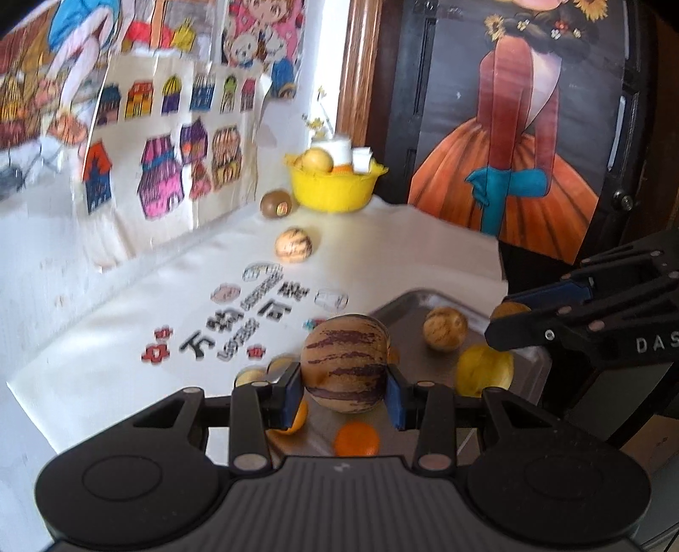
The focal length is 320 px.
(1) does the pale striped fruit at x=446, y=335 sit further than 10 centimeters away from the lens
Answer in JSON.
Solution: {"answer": true}
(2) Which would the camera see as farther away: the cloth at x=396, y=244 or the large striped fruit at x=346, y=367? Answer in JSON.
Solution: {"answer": "cloth"}
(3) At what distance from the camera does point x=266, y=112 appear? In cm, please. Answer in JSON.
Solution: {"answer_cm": 53}
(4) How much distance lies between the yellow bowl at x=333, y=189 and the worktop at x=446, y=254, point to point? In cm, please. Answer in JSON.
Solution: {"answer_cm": 24}
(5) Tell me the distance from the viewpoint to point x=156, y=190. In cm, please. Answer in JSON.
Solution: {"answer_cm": 36}
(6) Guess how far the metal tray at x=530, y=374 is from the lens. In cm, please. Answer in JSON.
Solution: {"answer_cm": 30}
